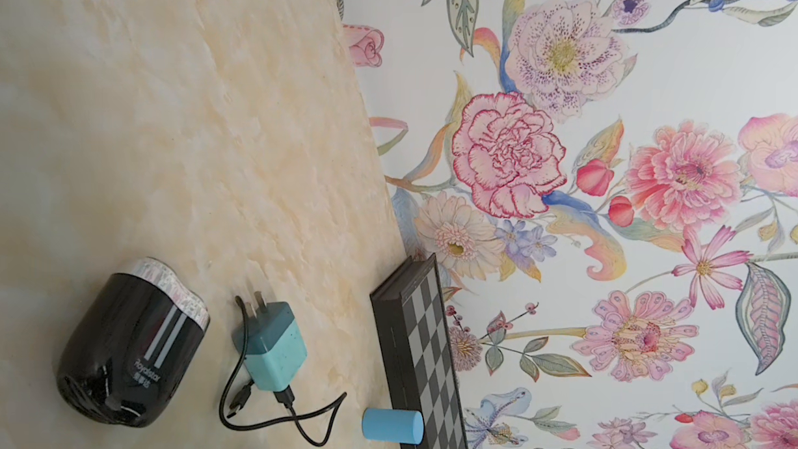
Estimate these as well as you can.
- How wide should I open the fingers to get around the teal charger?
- ~43 mm.
